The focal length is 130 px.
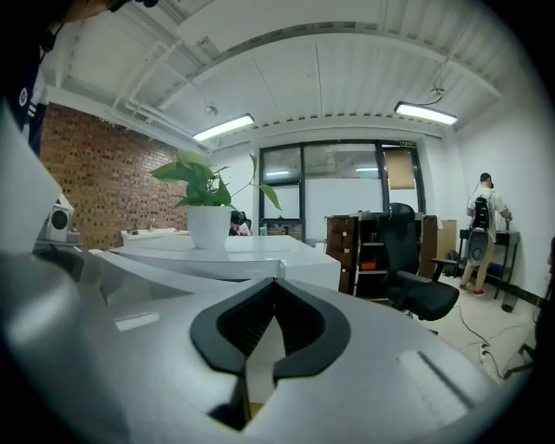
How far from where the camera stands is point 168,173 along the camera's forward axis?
188 millimetres

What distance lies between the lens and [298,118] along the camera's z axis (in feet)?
6.904

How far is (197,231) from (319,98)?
2.442m

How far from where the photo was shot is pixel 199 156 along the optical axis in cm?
21.5

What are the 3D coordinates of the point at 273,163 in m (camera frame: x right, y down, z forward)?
(-0.071, -1.191, 2.747)

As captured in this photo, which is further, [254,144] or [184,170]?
[254,144]

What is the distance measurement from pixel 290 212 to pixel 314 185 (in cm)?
71.2

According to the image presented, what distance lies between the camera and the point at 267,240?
370mm

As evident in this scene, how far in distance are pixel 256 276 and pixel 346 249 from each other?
1.252 m

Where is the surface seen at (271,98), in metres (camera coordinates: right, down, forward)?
(-0.077, -1.859, 1.624)

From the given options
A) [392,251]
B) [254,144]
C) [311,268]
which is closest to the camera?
[311,268]

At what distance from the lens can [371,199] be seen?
2157mm

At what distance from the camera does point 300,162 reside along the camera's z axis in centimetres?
256.9

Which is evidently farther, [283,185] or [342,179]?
[283,185]

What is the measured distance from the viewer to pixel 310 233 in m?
2.546

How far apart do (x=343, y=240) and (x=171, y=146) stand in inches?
134.95

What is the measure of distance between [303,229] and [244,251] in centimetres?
238.7

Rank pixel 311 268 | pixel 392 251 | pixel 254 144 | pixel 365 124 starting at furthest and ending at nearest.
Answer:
pixel 254 144 → pixel 365 124 → pixel 392 251 → pixel 311 268

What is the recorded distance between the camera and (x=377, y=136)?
192.8cm

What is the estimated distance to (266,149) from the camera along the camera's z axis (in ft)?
9.155

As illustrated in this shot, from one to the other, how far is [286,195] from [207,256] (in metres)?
2.531

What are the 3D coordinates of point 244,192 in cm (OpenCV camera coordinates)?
(-67.0, -52.5, 269.0)

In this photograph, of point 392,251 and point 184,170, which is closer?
point 184,170
